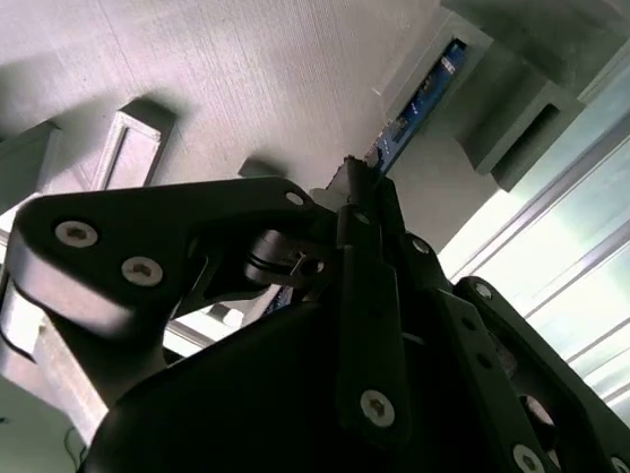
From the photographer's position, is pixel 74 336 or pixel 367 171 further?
pixel 367 171

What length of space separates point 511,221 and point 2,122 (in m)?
0.210

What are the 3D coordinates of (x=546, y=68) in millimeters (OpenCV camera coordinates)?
(79, -57, 147)

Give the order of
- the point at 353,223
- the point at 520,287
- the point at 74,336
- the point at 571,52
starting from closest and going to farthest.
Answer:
the point at 74,336, the point at 353,223, the point at 571,52, the point at 520,287

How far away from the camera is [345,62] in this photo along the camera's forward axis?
0.502ft

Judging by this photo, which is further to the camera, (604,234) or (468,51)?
(604,234)

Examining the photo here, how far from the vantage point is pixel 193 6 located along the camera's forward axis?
14.7cm

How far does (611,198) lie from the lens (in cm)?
17.6

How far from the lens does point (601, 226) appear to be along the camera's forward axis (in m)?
0.183

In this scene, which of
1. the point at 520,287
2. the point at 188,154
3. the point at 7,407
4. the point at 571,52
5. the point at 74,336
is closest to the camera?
the point at 74,336

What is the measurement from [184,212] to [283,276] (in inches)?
1.17

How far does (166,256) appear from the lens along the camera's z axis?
0.081 m

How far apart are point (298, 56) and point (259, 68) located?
0.57 inches

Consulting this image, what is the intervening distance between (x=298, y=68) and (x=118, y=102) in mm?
70

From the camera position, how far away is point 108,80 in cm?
16.4

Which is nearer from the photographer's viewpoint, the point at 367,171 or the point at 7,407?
the point at 367,171

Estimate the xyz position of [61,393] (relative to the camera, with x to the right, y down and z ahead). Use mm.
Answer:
(-41, 25, 74)

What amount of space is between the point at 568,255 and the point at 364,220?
0.120 metres

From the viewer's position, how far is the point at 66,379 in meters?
0.072

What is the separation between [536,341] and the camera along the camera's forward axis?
0.363 feet

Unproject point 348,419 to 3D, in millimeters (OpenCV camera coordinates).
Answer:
(5, 26, 63)

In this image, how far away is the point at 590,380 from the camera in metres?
0.231

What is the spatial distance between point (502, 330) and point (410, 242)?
0.035 m
